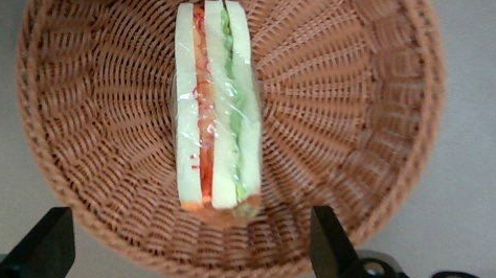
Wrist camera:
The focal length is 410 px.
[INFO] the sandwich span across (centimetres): 5.0
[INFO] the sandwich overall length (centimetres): 14.8
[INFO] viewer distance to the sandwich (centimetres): 23.2
